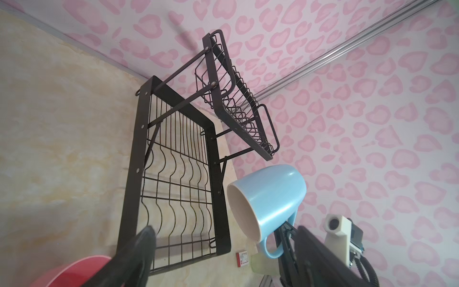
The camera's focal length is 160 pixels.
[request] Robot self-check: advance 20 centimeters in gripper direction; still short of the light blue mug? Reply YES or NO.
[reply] NO
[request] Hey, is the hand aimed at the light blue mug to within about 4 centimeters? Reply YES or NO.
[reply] NO
